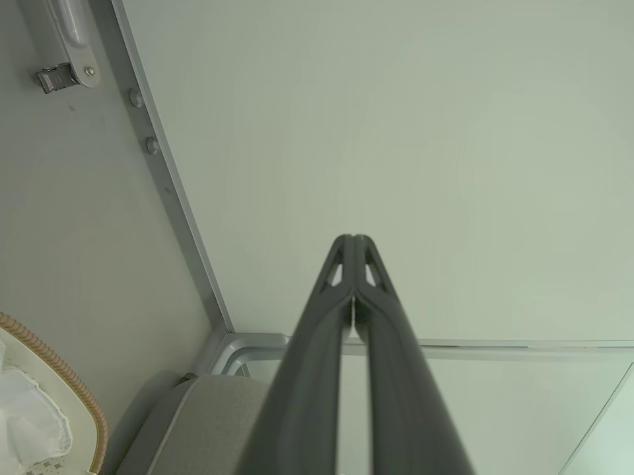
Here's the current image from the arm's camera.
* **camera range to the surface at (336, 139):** 60 centimetres
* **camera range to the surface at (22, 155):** 47 centimetres
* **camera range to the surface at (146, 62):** 59 centimetres
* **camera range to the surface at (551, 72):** 46 centimetres
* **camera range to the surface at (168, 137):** 66 centimetres
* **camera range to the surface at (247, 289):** 84 centimetres
